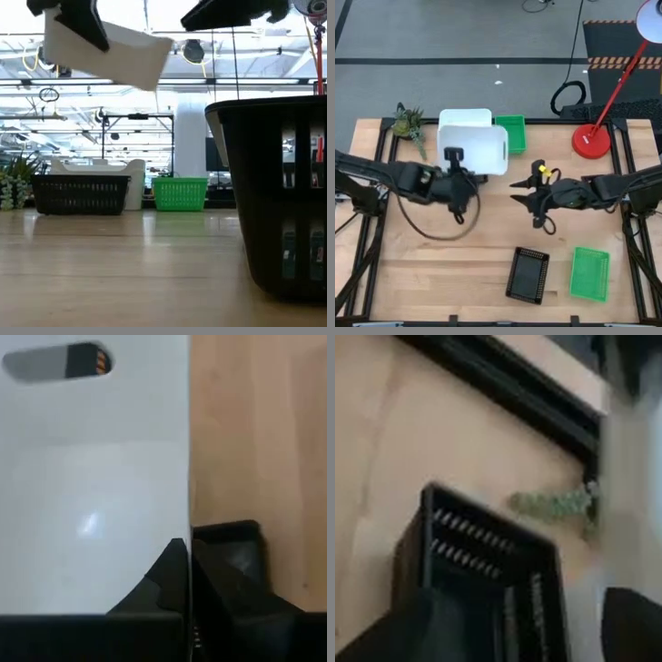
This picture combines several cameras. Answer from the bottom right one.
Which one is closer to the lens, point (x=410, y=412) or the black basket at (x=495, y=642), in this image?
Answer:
black basket at (x=495, y=642)
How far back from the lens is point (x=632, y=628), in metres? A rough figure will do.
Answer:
0.09
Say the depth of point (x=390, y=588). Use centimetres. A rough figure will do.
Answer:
40
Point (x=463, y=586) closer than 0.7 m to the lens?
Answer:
Yes
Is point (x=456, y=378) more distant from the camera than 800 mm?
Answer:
No
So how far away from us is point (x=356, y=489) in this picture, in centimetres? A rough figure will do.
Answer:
43
